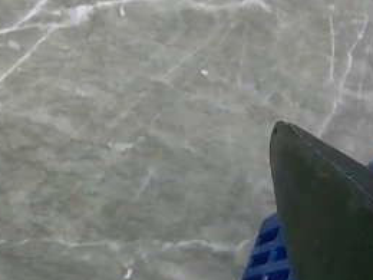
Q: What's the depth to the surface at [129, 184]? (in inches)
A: 15.5
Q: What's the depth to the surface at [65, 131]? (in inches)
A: 15.3
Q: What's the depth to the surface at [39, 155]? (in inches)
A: 15.0
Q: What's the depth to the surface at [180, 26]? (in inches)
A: 16.8
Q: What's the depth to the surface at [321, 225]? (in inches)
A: 4.6
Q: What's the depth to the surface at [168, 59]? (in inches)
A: 16.5
